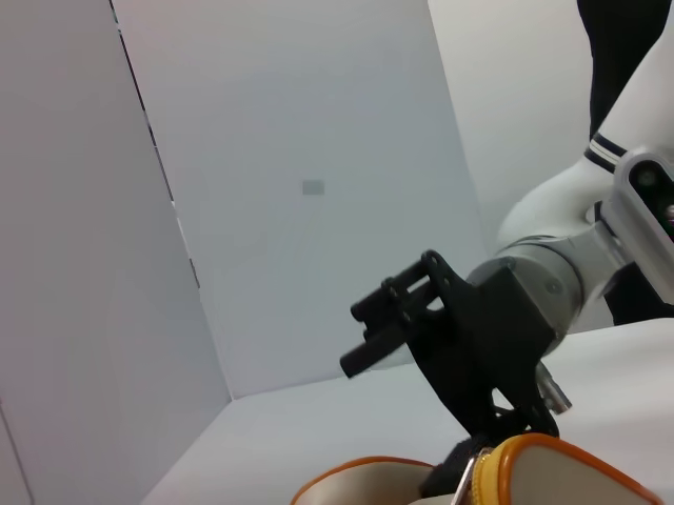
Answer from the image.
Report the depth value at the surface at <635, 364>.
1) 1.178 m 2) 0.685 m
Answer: 2) 0.685 m
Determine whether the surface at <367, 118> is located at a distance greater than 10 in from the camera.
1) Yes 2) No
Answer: 1) Yes
